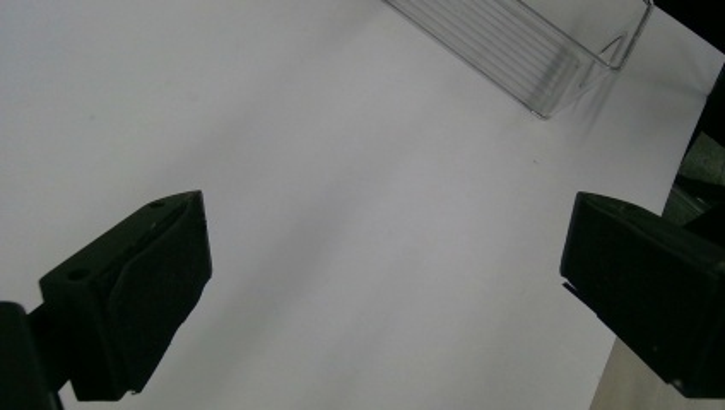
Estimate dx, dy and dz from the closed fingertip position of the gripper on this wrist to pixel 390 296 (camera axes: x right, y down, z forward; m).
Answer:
(0.009, 0.054, 0.138)

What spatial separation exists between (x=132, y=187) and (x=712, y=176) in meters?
1.805

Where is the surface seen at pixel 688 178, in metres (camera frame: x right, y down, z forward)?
(1.156, -0.096, 1.307)

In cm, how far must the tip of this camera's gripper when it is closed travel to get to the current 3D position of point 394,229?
15.4

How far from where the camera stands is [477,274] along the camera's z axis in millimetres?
271

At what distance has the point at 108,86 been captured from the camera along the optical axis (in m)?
0.253

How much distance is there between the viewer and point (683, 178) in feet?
4.267

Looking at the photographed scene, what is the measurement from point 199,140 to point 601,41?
1.322 feet

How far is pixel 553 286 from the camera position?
0.282 meters

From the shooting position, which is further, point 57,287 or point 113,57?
point 113,57

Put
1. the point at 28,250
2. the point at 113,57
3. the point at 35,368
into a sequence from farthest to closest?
the point at 113,57, the point at 28,250, the point at 35,368

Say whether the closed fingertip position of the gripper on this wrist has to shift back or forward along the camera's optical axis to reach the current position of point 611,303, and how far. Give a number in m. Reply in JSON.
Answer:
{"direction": "back", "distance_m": 0.035}

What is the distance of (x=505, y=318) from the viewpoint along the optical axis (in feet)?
0.869

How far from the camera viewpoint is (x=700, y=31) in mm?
442

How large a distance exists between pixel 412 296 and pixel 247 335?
11.0 centimetres

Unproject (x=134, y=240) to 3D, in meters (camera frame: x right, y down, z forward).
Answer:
(-0.041, 0.006, 0.066)

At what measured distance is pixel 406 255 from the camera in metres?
0.263

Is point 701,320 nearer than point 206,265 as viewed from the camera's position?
Yes

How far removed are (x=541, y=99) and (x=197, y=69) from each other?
29.1 centimetres

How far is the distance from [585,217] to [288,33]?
0.281m

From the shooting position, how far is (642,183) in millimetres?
336

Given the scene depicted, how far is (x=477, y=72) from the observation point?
0.332 metres

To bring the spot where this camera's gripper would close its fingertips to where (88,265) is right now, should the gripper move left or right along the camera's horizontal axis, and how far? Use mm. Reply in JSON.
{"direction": "left", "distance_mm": 54}

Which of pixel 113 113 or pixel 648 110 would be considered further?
pixel 648 110

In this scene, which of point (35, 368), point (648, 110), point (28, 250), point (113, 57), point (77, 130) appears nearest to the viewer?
point (35, 368)

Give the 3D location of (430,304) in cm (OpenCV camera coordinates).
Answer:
(4.6, 6.9, 25.5)

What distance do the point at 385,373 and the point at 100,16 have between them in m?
0.321
